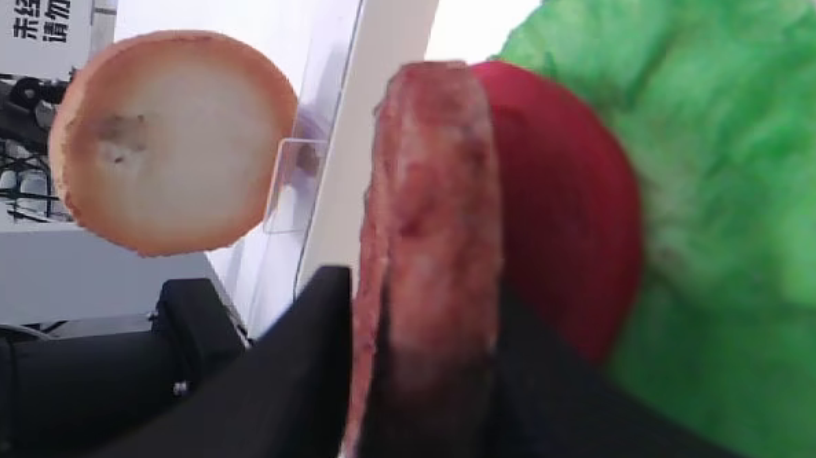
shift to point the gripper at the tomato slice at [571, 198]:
right: 1.3 inches, then up: 0.5 inches
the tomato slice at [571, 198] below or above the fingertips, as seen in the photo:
above
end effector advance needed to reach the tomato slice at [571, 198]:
0.8 inches
